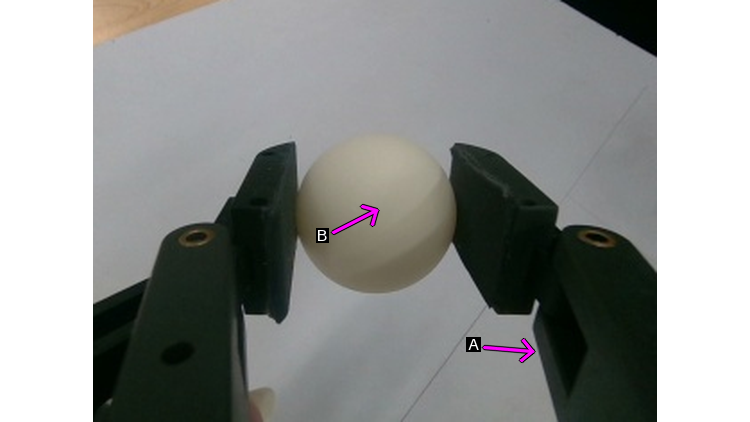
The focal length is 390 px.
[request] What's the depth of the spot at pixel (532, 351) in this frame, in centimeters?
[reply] approximately 21.1 cm
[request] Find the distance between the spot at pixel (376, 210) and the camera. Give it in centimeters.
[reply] approximately 9.7 cm
